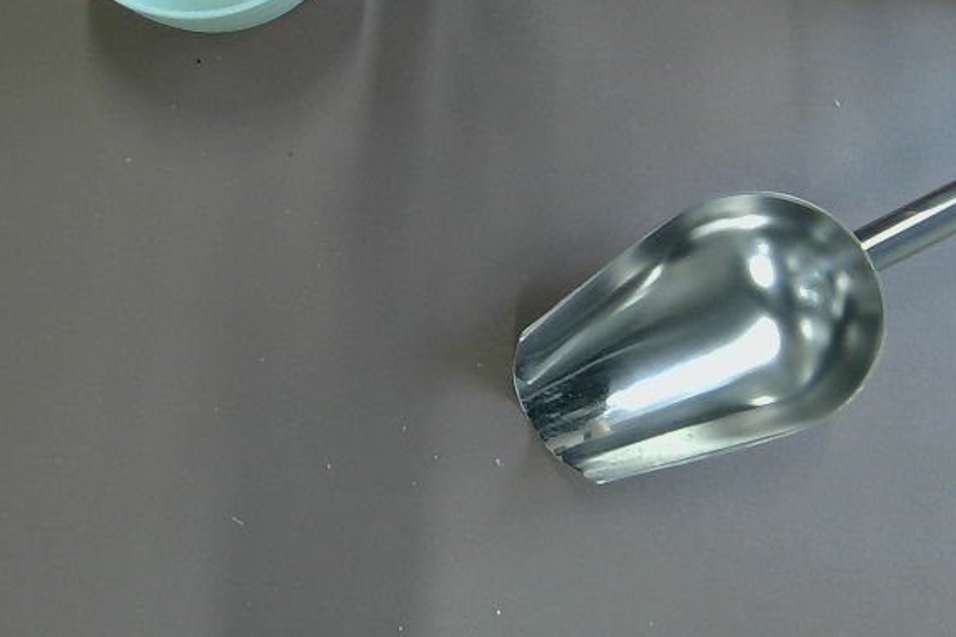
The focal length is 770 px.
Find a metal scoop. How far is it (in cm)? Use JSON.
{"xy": [729, 330], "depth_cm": 31.6}
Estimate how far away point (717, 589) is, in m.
0.33
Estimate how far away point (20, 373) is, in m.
0.36
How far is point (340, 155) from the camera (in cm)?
36.3
